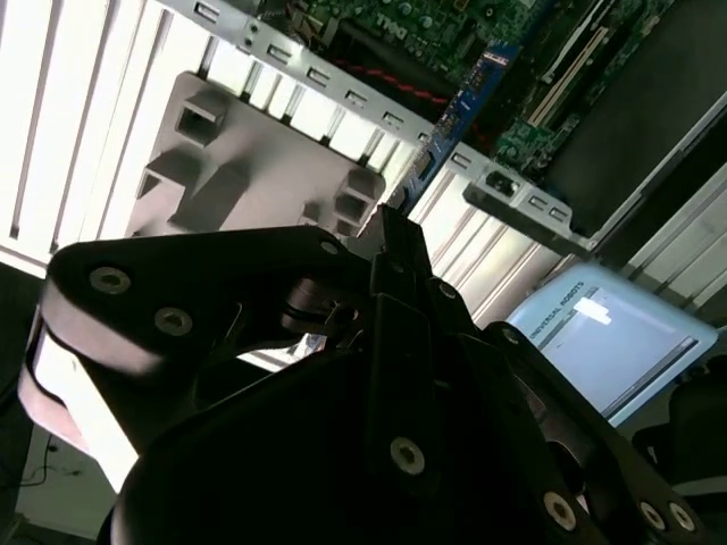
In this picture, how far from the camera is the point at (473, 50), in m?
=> About 0.361 meters.
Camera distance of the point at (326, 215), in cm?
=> About 44.3 centimeters.
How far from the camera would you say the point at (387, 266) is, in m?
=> About 0.123 meters.
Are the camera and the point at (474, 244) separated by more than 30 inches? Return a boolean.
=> False
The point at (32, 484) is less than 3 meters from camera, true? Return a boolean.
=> True
